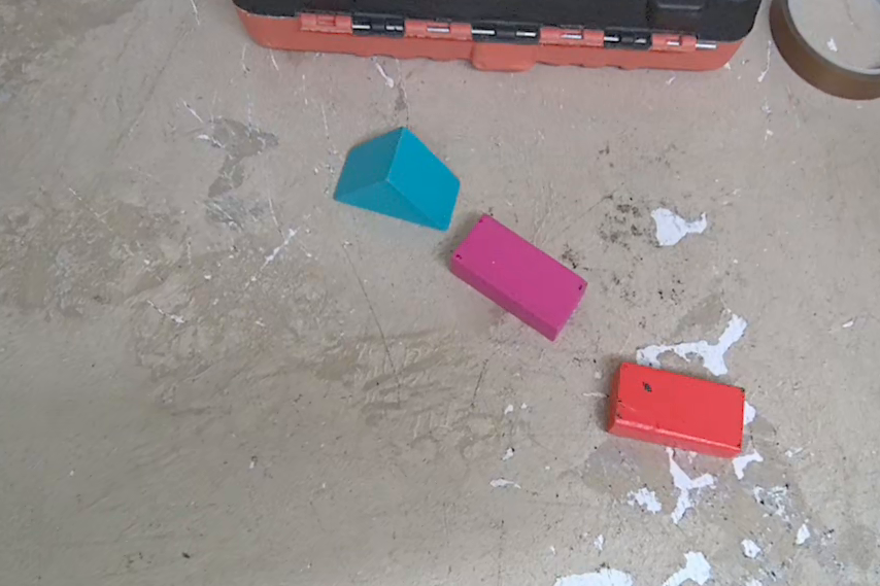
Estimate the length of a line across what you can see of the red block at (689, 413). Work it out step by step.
Real span ≈ 6.1 cm
Edges: (613, 396), (743, 425)
Span in pixels = √((743 − 613)² + (425 − 396)²) = 133 px
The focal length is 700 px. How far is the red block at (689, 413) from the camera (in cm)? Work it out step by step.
Distance from the camera = focal length × real span / span in pixels = 700 × 6.1 / 133 = 32.1 cm
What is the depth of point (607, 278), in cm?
34.8
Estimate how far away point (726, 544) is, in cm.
31.4
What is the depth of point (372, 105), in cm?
36.2
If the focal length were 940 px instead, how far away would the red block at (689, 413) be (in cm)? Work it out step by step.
Distance from the camera = focal length × real span / span in pixels = 940 × 6.1 / 133 = 43.1 cm
